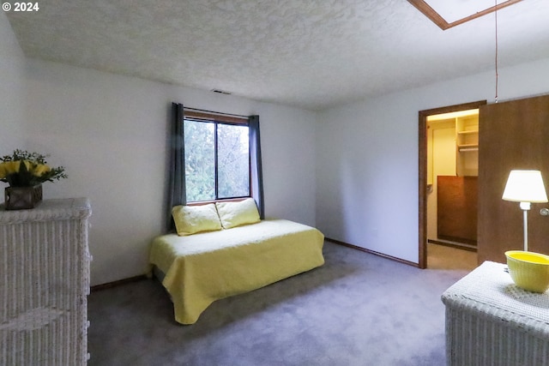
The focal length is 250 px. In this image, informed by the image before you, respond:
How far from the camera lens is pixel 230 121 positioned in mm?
3688

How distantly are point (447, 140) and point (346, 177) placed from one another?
1993mm

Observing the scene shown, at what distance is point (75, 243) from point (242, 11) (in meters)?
1.69

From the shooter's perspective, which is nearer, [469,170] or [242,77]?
[242,77]

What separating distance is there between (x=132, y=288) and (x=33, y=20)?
2.55m

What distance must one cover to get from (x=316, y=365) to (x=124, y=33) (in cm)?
283

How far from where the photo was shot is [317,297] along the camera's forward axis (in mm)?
2570

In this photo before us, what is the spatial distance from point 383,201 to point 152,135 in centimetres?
331

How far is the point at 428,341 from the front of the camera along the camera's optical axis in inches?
74.4

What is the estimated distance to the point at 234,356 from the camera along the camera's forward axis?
178 cm

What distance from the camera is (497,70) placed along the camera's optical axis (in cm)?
268

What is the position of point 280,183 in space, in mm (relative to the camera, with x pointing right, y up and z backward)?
(95, 0, -4270)

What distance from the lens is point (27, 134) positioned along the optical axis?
2377 mm

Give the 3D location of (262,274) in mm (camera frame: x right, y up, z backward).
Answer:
(-129, -1026, -2787)

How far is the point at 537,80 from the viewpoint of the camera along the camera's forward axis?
8.09 feet

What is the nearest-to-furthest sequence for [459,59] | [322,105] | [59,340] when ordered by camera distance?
[59,340]
[459,59]
[322,105]

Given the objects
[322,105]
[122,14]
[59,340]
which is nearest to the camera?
[59,340]

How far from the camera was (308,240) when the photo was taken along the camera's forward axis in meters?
3.23

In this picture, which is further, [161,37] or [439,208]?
[439,208]

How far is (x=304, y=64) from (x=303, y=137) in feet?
6.71

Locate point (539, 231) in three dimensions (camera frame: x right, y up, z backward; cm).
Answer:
(247, -45, -232)

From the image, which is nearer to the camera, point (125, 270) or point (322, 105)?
point (125, 270)

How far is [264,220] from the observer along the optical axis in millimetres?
3789
